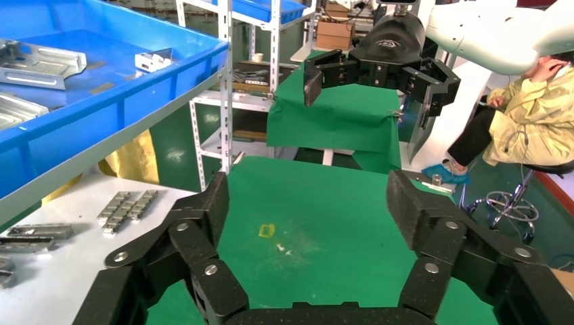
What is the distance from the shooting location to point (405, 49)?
12.20 inches

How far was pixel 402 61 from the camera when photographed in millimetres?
302

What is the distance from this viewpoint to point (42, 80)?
0.369 m

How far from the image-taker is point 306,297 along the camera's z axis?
0.449 meters
